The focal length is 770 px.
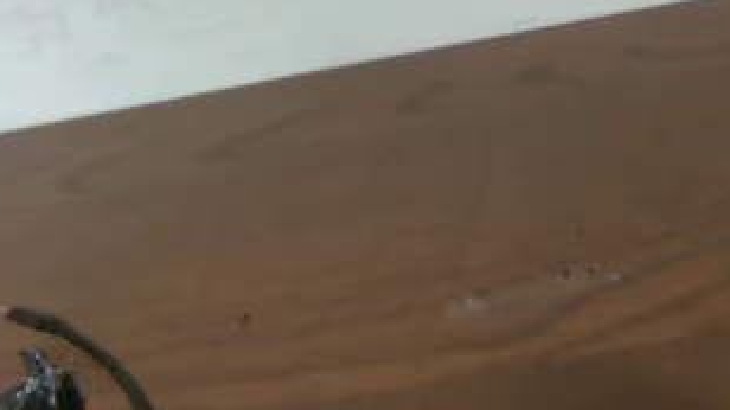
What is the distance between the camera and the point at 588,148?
43.3 cm

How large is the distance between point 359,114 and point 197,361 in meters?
0.222

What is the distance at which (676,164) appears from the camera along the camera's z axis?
40.0 centimetres

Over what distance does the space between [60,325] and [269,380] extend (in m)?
0.134

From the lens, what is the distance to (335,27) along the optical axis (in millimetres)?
594

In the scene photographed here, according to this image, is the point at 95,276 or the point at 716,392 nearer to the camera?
the point at 716,392

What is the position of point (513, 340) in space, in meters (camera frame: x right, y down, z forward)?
(0.065, 0.058, 0.331)

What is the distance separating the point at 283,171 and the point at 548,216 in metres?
0.182

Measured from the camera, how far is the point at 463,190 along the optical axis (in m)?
0.431

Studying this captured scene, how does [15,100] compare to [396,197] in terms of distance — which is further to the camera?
[15,100]

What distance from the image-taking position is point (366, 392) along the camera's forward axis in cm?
32.8

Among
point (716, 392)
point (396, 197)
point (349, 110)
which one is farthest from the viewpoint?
point (349, 110)

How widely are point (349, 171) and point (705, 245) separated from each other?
217 millimetres

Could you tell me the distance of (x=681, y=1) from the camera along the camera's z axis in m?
0.570

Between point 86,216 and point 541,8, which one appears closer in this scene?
point 86,216

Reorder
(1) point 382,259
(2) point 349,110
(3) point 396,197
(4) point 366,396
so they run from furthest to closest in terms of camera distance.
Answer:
1. (2) point 349,110
2. (3) point 396,197
3. (1) point 382,259
4. (4) point 366,396

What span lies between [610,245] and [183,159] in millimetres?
303

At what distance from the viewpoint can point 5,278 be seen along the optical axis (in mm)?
474

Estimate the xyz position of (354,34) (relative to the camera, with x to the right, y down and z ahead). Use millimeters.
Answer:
(-7, -133, 595)

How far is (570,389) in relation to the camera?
300 mm

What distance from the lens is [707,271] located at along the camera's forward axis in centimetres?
33.0

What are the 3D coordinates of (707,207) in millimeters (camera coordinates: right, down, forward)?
(171, 2, 366)

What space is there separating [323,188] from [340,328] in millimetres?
124
